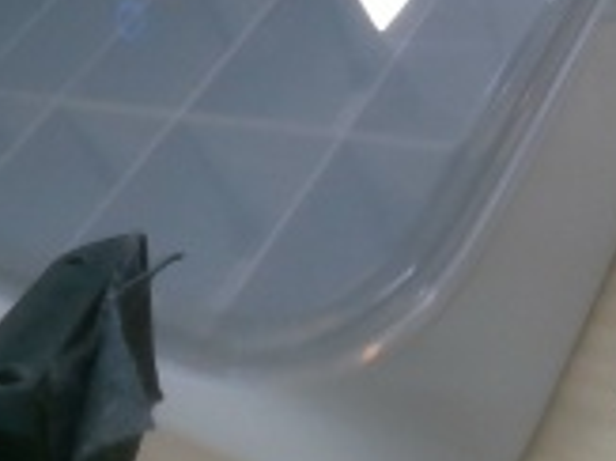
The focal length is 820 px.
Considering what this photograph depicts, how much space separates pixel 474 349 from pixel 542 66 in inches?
2.29

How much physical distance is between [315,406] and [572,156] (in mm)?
76

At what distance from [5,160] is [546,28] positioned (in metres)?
0.158

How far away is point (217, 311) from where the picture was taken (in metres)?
0.161

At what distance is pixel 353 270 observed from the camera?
0.514 ft

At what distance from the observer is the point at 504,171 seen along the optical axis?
15.1 cm

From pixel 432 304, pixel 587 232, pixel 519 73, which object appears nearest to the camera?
pixel 432 304

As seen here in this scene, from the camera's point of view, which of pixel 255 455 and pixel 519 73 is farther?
pixel 255 455

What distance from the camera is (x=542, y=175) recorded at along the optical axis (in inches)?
6.35

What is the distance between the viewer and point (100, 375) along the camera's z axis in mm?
81

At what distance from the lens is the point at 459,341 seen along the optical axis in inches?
5.97

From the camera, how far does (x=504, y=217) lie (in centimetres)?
15.1

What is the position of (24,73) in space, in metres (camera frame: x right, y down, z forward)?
(-0.094, -0.052, 0.274)

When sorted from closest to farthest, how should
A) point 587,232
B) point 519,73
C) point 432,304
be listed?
point 432,304 → point 519,73 → point 587,232

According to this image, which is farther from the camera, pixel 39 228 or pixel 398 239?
pixel 39 228

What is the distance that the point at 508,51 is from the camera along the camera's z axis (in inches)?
7.05

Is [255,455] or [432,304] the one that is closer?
[432,304]

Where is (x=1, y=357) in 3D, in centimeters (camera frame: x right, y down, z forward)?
(-2.7, 1.1, 7.3)

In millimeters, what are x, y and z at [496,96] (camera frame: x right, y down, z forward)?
(39, -27, 168)

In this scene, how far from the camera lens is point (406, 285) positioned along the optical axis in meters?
0.145

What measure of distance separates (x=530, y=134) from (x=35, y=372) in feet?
0.369

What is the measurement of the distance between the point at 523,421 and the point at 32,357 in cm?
14.2
